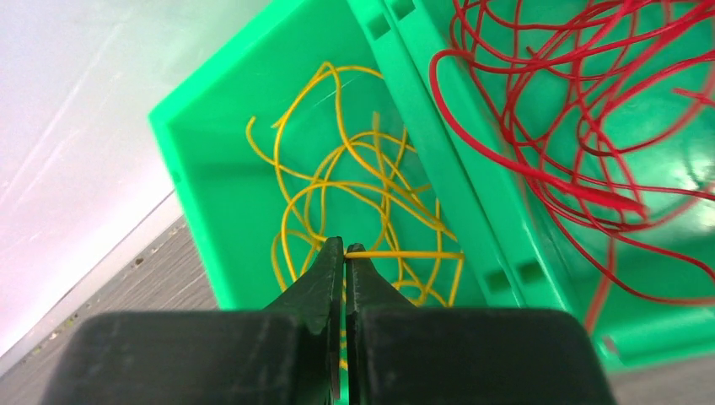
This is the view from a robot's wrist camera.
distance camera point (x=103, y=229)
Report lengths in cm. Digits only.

30.1

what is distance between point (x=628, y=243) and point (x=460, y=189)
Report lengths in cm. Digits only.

9.6

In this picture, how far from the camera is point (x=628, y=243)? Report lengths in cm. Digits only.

15.2

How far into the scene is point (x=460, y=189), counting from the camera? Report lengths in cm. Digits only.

11.0

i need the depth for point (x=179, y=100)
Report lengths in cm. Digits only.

16.1

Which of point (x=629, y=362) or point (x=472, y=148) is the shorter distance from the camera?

point (x=472, y=148)

